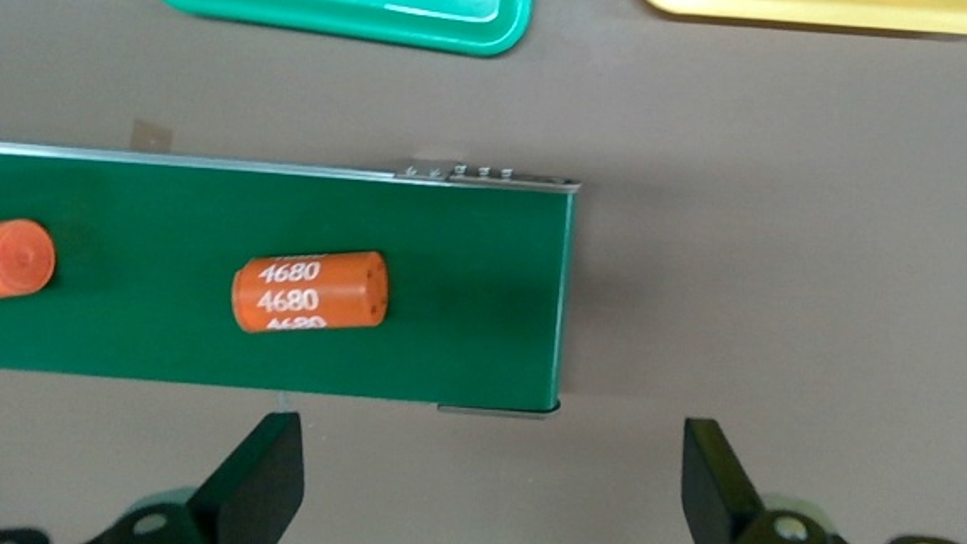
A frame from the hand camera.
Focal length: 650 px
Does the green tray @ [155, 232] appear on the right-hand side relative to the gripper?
No
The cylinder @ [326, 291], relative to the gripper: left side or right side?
That's left.
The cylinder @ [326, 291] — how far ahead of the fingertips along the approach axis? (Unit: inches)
8.5 in forward.
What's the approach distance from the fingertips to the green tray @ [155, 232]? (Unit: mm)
The green tray @ [155, 232] is 252 mm ahead.
